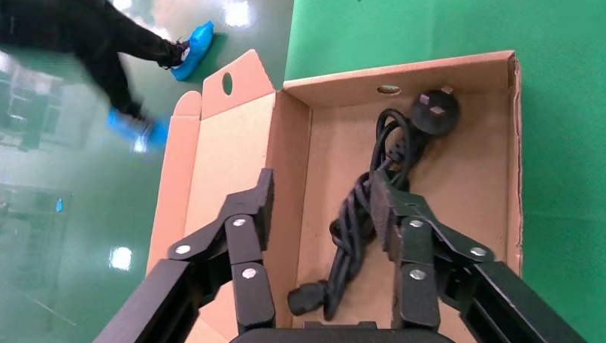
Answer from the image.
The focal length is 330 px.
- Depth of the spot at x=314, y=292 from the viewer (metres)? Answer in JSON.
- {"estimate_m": 0.279}
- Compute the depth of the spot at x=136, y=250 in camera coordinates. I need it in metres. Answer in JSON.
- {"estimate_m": 0.462}
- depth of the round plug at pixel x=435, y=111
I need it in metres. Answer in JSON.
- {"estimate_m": 0.240}
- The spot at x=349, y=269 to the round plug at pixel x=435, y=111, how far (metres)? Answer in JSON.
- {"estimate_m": 0.141}
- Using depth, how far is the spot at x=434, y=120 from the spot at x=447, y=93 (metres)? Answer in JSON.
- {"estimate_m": 0.026}
